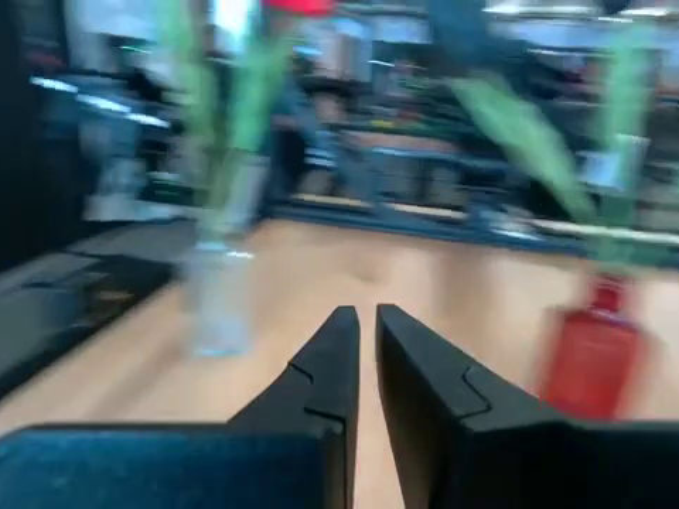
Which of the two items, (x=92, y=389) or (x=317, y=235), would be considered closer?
(x=92, y=389)

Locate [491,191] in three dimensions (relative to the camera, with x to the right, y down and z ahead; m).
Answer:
(0.236, -0.099, 0.730)

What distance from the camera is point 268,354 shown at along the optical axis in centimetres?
40.6

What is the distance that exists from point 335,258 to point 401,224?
173 millimetres

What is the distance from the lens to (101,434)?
1.34 inches

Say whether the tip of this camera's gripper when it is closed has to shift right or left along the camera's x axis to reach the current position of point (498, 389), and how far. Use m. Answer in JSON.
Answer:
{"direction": "right", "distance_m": 0.019}

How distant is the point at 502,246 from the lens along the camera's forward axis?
2.390 ft

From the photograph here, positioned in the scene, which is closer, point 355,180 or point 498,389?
point 498,389

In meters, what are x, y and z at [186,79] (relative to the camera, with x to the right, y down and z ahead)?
(-0.103, -0.118, 0.301)

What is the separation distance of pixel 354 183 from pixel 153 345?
45.7 centimetres

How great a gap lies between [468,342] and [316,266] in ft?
0.756

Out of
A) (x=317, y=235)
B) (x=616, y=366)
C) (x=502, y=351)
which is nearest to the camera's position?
(x=616, y=366)

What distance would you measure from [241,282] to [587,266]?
523 millimetres

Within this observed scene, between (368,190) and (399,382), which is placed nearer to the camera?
(399,382)

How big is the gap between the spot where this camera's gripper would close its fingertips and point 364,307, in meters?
0.395

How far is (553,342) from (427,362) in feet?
0.932

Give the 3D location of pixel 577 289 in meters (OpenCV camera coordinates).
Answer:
(0.297, 0.043, 0.589)

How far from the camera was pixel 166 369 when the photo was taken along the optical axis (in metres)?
0.376

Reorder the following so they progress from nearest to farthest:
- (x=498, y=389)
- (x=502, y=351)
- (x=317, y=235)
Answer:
(x=498, y=389) < (x=502, y=351) < (x=317, y=235)

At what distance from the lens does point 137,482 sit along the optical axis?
0.034 meters

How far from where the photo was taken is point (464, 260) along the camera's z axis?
65.8 cm

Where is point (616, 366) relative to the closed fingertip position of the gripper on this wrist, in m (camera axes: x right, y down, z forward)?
(0.175, 0.055, 0.198)

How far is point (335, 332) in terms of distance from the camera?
0.090m

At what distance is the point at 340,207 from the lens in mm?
810

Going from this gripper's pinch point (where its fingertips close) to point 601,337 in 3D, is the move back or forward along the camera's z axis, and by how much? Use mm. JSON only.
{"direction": "forward", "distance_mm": 193}

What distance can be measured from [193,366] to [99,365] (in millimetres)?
78

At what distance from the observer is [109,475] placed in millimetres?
34
